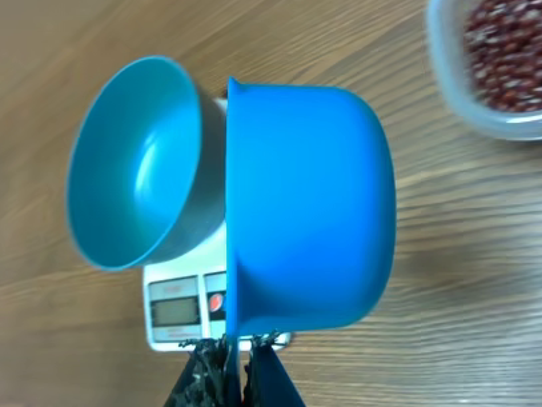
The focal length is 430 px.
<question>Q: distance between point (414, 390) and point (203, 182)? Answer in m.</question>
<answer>0.186</answer>
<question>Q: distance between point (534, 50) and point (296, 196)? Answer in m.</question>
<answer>0.202</answer>
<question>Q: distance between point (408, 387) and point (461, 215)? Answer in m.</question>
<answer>0.112</answer>
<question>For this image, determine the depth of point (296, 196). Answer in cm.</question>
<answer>9.0</answer>
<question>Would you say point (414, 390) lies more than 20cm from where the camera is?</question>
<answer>yep</answer>
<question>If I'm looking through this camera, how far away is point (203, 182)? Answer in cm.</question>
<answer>28.4</answer>
